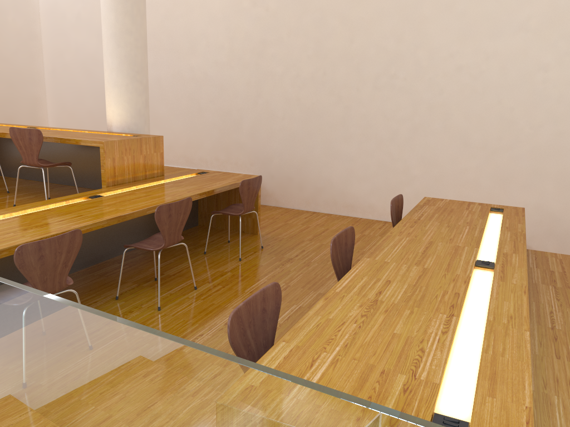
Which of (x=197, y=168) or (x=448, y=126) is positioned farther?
(x=197, y=168)

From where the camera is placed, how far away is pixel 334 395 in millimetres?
1060

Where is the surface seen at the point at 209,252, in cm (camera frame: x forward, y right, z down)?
(442, -68, 35)

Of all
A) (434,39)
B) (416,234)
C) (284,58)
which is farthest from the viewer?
(284,58)

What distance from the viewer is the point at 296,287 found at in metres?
3.68

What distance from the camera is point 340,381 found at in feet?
4.62

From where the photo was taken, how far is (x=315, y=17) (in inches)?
222

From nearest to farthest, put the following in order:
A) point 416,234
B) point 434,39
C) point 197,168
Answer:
point 416,234 < point 434,39 < point 197,168

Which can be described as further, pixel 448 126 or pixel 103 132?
pixel 448 126

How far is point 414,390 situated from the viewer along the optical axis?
1.38 meters

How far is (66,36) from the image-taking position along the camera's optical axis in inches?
286

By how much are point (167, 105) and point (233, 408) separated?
19.9ft

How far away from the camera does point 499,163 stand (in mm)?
5129

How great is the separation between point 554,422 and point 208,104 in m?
5.55

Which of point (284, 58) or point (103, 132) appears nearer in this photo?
point (103, 132)

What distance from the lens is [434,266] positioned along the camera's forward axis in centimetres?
240

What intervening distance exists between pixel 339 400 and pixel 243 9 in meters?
5.75

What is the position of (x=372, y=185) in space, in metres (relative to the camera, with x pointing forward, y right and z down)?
(5.75, 1.01, -0.33)

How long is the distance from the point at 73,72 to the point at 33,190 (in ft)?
10.0

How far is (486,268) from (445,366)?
1.08 metres

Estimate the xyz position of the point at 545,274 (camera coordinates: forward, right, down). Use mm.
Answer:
(3260, 1722, 406)

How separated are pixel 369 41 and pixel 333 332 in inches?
176

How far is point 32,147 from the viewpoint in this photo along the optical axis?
4.07m
